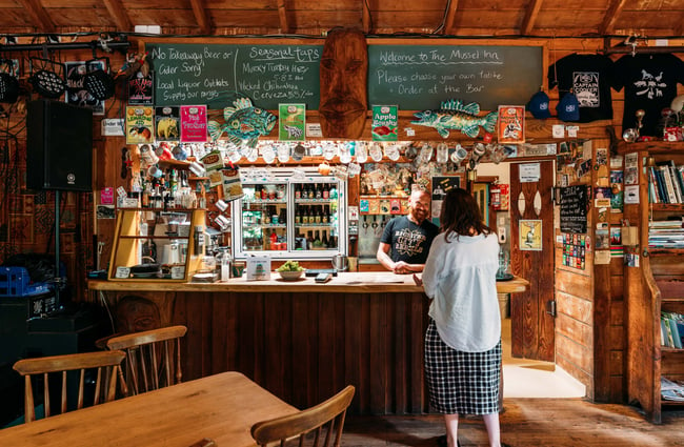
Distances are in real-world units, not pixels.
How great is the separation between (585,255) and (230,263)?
3.11 m

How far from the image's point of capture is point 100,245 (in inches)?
137

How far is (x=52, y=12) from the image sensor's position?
352 cm

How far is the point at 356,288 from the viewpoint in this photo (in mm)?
3074

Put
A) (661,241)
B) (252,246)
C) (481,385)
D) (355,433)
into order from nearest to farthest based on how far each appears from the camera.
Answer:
(481,385)
(355,433)
(661,241)
(252,246)

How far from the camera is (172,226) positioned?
11.4 ft

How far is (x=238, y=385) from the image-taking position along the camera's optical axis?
192cm

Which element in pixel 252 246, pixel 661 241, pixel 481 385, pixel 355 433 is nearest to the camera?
pixel 481 385

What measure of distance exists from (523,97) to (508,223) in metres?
4.44

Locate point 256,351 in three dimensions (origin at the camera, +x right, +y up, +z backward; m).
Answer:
(-0.66, -0.99, -3.24)

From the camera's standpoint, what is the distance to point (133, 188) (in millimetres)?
3492

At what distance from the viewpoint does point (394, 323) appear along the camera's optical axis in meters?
3.23

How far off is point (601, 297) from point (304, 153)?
9.65 feet

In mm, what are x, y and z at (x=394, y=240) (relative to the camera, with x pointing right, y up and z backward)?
(494, -160, -3984)

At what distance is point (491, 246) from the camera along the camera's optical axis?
2.40 metres

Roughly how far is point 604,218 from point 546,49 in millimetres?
1495

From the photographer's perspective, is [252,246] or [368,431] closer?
[368,431]

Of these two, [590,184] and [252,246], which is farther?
[252,246]

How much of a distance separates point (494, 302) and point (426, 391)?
1212 millimetres

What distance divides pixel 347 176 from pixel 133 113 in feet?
9.61

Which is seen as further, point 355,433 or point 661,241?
point 661,241

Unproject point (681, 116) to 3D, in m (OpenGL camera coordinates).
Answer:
(2.81, 0.89, -3.47)

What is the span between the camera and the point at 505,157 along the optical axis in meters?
4.42
